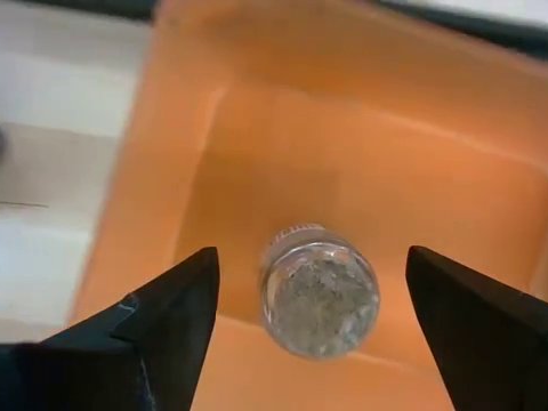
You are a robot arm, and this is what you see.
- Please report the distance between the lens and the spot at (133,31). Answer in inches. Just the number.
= 6.9
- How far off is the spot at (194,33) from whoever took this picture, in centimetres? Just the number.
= 16.8
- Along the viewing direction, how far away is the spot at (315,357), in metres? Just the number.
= 0.119
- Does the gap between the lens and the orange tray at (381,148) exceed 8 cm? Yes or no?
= yes
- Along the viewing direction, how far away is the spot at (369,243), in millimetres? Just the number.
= 178
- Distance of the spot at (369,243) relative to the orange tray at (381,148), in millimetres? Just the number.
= 46
